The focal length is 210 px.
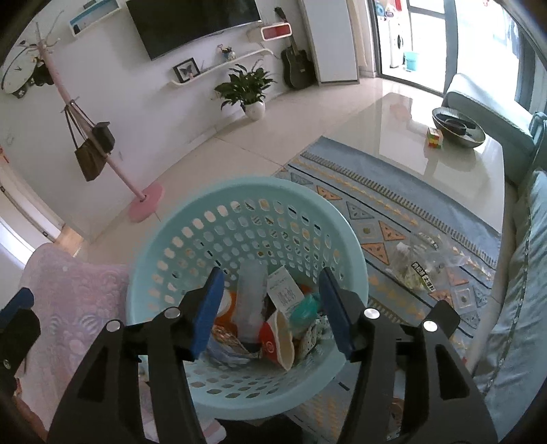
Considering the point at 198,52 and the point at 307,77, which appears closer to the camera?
the point at 198,52

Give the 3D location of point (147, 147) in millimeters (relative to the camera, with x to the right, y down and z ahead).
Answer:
(-996, -593, 1381)

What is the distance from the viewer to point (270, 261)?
35.9cm

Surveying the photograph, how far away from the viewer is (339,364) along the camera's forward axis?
12.2 cm

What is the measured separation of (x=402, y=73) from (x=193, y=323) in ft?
10.666

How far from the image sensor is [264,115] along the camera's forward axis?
171.0cm

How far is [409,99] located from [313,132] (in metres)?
0.753

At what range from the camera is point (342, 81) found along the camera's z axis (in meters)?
1.871

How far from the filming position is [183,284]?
11.41 inches

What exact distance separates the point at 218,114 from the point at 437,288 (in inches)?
75.02

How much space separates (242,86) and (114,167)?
1140 mm

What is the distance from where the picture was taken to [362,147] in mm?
616

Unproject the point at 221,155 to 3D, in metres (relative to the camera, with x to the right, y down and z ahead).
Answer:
(-0.384, -0.497, 1.488)

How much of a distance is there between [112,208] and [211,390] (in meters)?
1.788

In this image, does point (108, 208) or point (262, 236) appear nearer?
point (262, 236)

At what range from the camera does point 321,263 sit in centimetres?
25.6

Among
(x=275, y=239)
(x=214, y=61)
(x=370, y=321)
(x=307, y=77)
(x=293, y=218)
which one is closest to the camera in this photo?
(x=370, y=321)

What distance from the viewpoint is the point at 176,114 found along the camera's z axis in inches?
55.07

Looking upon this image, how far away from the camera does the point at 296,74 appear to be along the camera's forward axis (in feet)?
5.954

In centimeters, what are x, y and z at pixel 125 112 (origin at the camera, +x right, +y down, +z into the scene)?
(-108.1, -79.8, 110.3)

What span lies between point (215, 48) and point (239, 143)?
91.2cm

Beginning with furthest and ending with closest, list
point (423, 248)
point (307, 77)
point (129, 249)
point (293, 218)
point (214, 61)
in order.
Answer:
1. point (307, 77)
2. point (214, 61)
3. point (129, 249)
4. point (423, 248)
5. point (293, 218)
